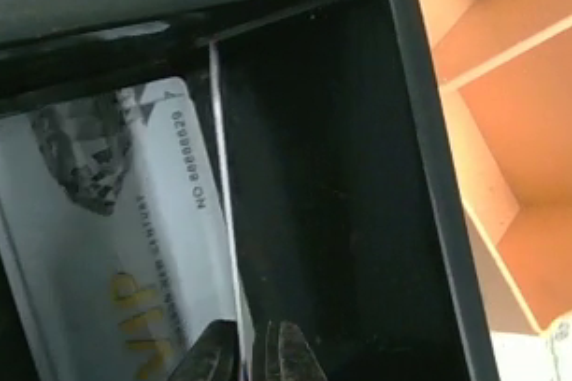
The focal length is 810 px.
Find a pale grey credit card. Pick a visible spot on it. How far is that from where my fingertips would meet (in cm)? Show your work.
Where the fingertips would meet: pixel (251, 335), depth ≈ 14.9 cm
Pale grey credit card: pixel (92, 165), depth ≈ 18.7 cm
Ahead = object depth - fingertip depth = 18.7 - 14.9 = 3.8 cm
Right of the fingertips ≈ -3.8 cm
Down from the fingertips ≈ -3.4 cm
Total distance = √(ahead² + right² + down²) = √(3.8² + (-3.8)² + (-3.4)²) = 6.4 cm
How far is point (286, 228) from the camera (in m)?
0.188
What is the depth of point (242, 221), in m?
0.201
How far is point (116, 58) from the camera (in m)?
0.158
